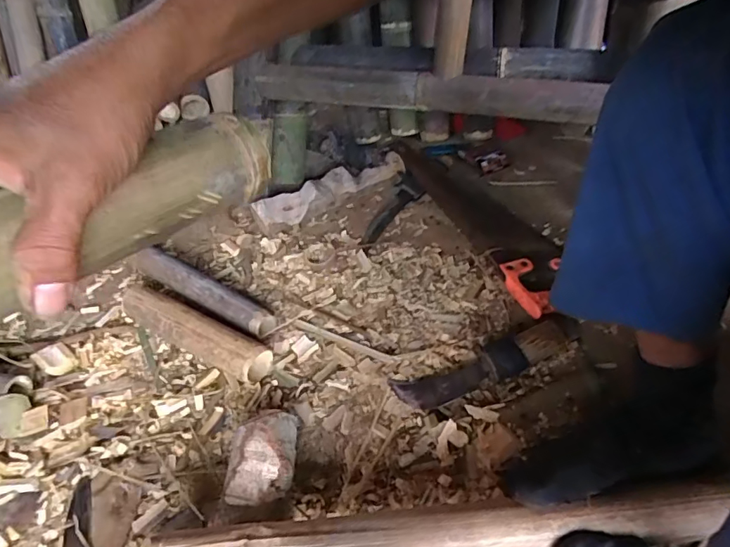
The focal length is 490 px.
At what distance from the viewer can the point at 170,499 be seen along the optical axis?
0.572m

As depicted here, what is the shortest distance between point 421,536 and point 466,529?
43 mm

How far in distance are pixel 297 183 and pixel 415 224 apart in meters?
0.254

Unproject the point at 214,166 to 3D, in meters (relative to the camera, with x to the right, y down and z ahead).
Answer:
(-0.095, -0.067, 0.305)

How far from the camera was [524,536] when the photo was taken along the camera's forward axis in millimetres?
455

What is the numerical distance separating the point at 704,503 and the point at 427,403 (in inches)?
11.78

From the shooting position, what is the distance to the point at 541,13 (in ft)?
3.583

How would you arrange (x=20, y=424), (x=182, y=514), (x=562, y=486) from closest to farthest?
(x=562, y=486) < (x=182, y=514) < (x=20, y=424)

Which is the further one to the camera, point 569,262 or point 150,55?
point 569,262

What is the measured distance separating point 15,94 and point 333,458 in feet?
1.632

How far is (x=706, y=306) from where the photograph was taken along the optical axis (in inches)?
15.28

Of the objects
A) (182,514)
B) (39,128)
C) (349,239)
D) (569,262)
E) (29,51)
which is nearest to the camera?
(39,128)

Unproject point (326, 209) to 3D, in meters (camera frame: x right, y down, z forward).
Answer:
(-0.072, -0.119, 0.909)

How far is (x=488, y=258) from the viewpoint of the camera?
781 mm

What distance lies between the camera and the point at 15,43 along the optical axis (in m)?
1.160

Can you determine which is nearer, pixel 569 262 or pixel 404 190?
pixel 569 262

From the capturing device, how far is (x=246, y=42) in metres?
0.279

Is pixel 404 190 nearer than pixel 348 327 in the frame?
No

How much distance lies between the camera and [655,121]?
316 mm

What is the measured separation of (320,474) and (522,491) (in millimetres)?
233

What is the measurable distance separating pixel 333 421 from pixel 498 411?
0.209m

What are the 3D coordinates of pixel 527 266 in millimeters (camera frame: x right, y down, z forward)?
(251, -11, 751)

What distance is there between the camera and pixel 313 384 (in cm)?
66.2
